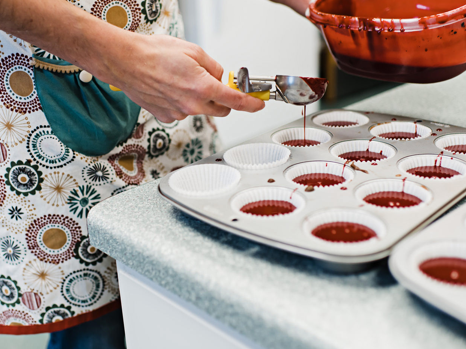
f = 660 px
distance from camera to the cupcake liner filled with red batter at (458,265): 51.2 cm
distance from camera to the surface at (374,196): 61.8 cm
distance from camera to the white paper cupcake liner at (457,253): 51.6 cm
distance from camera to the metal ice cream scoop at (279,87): 69.0 cm
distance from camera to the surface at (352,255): 50.5 cm
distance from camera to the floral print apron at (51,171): 75.4 cm
